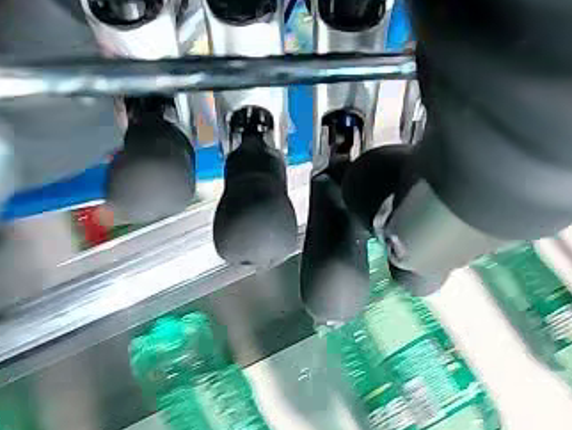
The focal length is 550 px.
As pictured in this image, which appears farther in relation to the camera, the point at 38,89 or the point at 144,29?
the point at 144,29

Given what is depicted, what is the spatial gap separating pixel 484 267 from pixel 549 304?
0.236 ft

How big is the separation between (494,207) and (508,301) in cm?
53.6

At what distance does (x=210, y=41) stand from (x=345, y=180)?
4.4 centimetres

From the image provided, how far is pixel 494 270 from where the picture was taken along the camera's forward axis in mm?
578

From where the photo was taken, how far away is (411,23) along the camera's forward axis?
0.069 metres

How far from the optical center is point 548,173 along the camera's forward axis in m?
0.068

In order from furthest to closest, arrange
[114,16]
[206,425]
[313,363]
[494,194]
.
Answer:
[313,363] > [206,425] > [114,16] > [494,194]

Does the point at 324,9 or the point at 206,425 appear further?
the point at 206,425

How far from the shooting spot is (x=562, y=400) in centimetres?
54.4

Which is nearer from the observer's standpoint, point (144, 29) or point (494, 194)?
point (494, 194)

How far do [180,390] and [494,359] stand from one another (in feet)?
1.162

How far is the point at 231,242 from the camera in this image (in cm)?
11.9

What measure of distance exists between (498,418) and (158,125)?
340mm

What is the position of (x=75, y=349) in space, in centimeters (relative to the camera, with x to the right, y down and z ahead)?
(-11.6, 7.4, 29.5)

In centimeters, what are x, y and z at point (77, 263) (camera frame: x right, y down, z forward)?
(-11.2, 2.6, 29.1)

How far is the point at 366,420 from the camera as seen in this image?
18.92 inches

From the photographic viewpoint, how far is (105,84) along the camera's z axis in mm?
90

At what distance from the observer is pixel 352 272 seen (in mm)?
120

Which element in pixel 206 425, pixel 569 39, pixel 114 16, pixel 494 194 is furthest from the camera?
pixel 206 425

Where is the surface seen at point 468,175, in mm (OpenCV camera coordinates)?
(24, -5, 75)

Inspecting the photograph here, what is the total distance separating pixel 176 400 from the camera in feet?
1.063

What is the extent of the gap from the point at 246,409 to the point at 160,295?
92 mm
